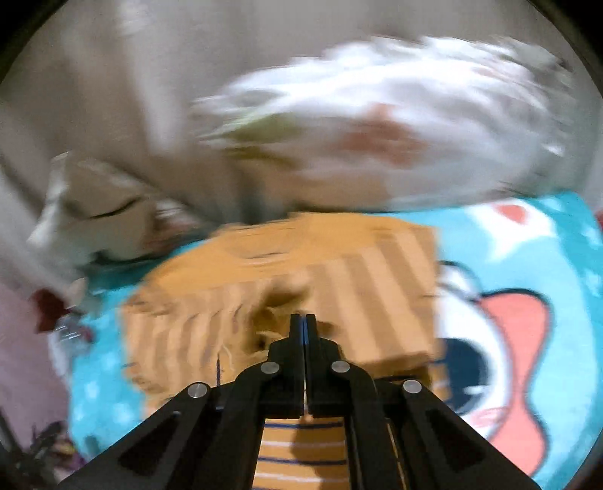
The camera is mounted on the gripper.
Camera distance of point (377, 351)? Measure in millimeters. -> 199
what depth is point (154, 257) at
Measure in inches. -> 14.1
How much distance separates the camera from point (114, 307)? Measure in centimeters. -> 41.4
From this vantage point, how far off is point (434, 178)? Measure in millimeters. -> 224
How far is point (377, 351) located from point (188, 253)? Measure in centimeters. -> 32.7
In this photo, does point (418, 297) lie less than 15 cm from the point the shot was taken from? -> No.
